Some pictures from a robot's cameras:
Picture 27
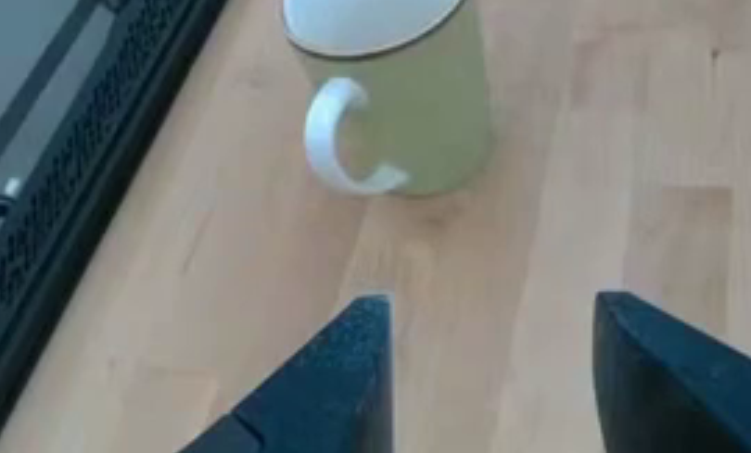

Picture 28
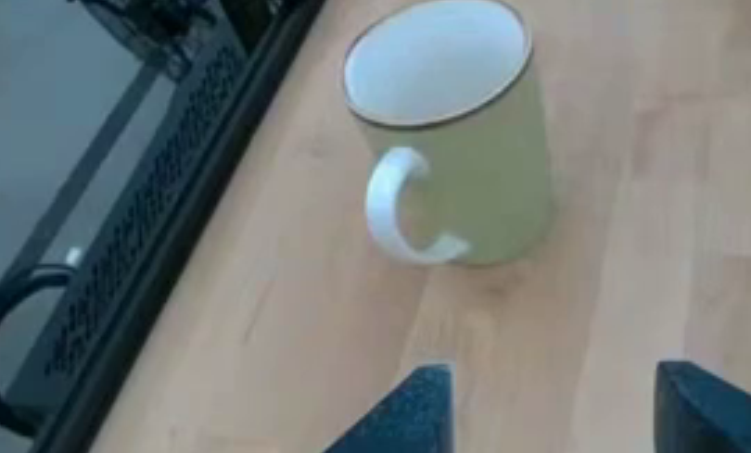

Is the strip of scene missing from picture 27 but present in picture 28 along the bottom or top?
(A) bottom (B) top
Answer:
(B) top
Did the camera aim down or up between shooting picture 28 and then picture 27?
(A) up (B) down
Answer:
(B) down
